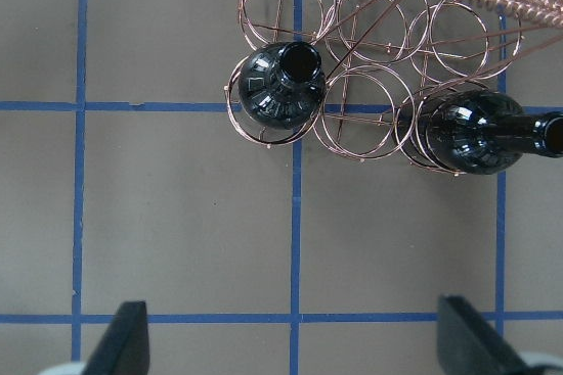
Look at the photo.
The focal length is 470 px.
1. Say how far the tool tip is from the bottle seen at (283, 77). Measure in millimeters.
Roughly 156 millimeters.
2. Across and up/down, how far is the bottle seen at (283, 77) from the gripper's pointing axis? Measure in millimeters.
Right by 5 millimeters and up by 81 millimeters.
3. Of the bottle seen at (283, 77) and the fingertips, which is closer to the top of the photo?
The bottle seen at (283, 77).
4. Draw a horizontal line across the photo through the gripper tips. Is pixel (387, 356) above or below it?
Below.
